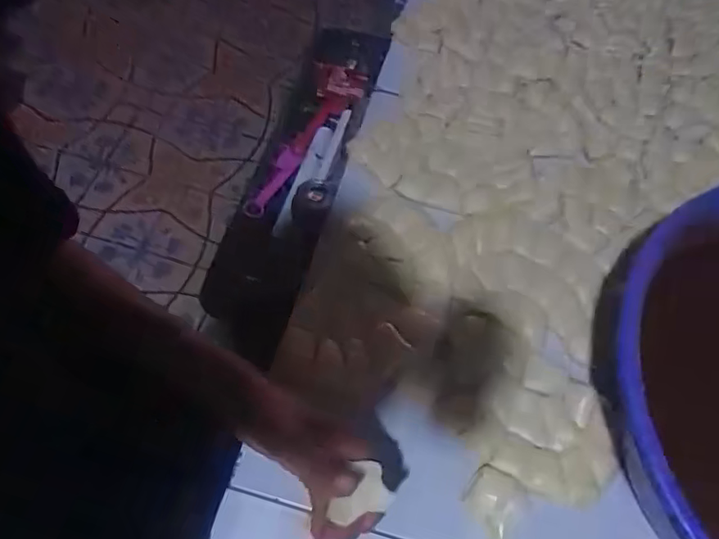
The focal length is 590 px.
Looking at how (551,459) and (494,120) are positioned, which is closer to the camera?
(551,459)

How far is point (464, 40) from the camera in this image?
78.4 centimetres

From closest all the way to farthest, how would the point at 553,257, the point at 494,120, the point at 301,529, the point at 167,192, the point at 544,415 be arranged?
the point at 301,529
the point at 544,415
the point at 553,257
the point at 494,120
the point at 167,192

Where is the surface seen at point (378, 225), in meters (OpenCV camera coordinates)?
(0.021, -0.047, 0.629)

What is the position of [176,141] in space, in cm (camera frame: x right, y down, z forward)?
(-60.6, -42.4, 195.2)

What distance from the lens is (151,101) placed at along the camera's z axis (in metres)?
2.056

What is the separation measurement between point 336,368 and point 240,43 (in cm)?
197.0

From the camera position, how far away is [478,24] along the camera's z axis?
0.812 metres

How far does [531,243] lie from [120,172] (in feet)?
5.125

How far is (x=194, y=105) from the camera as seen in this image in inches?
81.03

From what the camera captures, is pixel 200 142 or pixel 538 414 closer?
pixel 538 414

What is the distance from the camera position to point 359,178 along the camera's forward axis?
2.193ft

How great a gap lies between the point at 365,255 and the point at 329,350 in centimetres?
10.7

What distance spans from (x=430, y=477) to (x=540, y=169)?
0.377m

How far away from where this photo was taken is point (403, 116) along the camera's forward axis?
729 millimetres

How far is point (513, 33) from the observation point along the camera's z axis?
804mm

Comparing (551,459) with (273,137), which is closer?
(551,459)

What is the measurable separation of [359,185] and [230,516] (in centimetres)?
36.2

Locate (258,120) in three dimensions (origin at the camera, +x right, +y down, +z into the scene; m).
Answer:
(-0.345, -0.510, 2.015)

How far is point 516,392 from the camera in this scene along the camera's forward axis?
0.554 metres

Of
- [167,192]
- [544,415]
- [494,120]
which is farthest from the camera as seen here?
[167,192]

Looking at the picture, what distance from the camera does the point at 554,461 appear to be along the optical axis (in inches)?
20.42

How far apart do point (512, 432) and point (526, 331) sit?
102 millimetres
